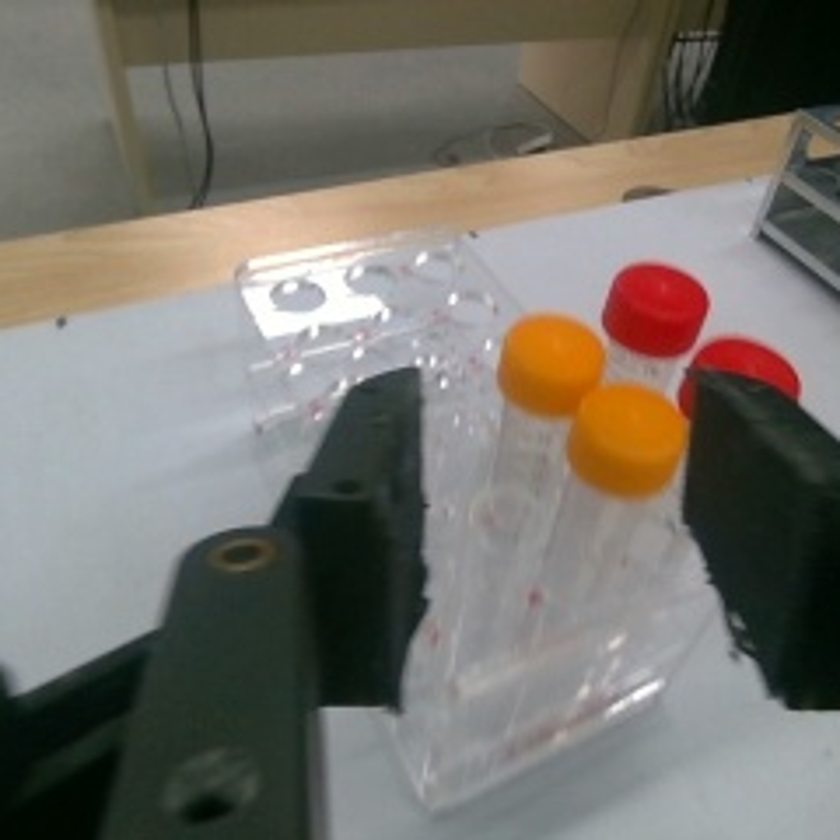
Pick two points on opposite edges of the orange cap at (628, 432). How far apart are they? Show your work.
Actual size: about 2.0 cm
Opposite edges: (610, 490), (643, 390)
Size in the image = sqrt((643 - 610)^2 + (490 - 390)^2) = 105 px
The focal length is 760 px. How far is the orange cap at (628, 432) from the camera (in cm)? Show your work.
Depth = focal length * actual size / size in the image = 760 * 2.0 / 105 = 14.5 cm
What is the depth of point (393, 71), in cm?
224.6
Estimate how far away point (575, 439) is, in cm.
14.0
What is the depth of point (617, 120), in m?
1.81
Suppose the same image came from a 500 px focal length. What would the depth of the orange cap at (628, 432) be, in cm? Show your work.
Depth = focal length * actual size / size in the image = 500 * 2.0 / 105 = 9.5 cm
